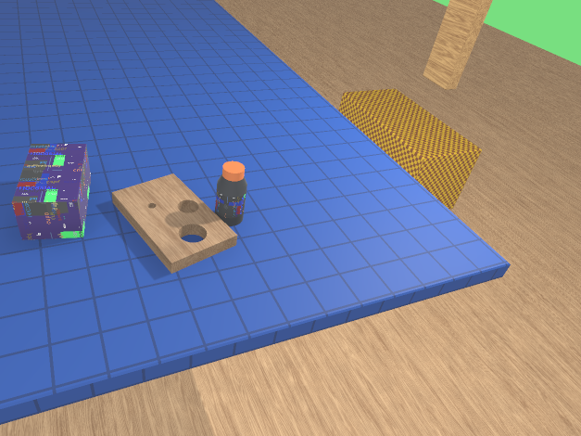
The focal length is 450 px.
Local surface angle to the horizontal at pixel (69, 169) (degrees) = 0
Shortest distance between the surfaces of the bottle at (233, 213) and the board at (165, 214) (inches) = 0.2
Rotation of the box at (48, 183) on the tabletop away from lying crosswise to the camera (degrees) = 75
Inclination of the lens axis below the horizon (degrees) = 38
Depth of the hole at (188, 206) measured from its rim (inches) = 0.7
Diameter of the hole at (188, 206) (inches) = 1.2
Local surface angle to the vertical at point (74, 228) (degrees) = 0
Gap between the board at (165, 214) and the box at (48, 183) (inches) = 1.4
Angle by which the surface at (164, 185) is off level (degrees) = 0
